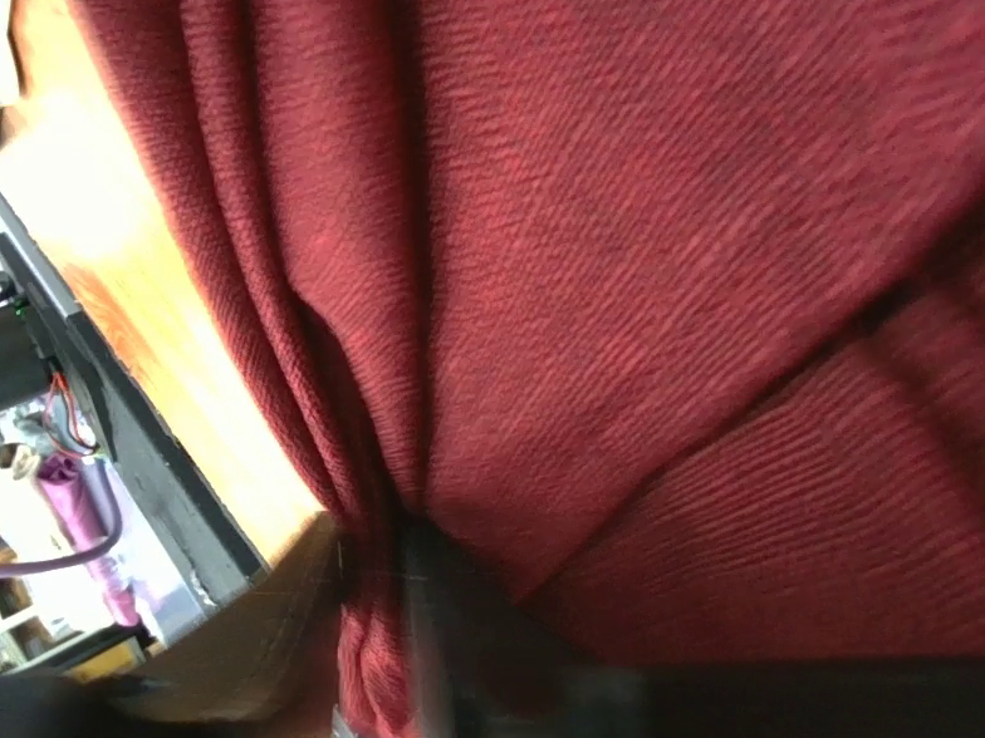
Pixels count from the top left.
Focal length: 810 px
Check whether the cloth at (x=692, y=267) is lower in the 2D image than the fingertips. no
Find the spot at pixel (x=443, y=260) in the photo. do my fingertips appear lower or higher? lower
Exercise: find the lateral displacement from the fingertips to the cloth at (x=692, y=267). 0.030 metres to the right
